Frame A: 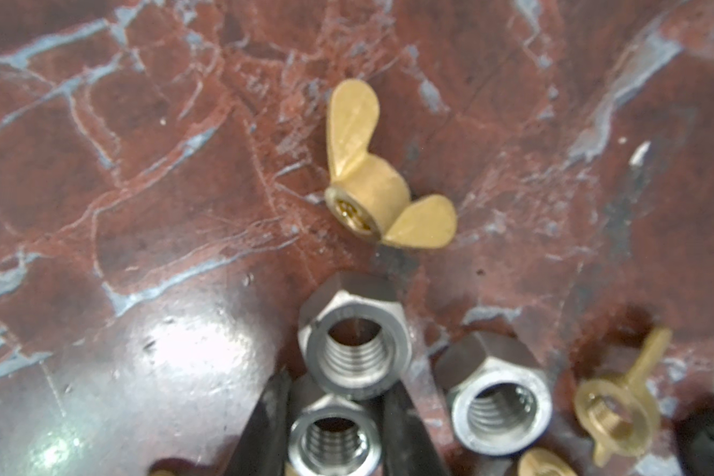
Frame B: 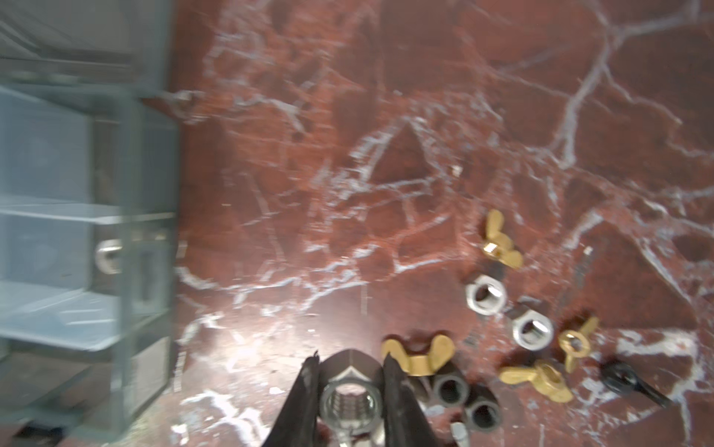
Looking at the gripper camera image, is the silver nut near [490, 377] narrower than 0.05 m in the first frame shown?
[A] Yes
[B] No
A
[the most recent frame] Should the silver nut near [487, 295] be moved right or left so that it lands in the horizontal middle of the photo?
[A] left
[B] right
A
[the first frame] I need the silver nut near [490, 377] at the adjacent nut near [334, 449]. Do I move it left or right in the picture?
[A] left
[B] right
A
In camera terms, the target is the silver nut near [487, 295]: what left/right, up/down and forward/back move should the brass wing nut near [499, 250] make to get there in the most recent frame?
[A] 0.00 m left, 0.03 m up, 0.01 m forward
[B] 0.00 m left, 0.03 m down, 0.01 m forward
B
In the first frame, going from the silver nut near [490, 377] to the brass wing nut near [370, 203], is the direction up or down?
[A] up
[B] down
A
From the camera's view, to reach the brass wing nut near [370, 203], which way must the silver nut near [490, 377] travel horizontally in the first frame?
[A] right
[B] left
B
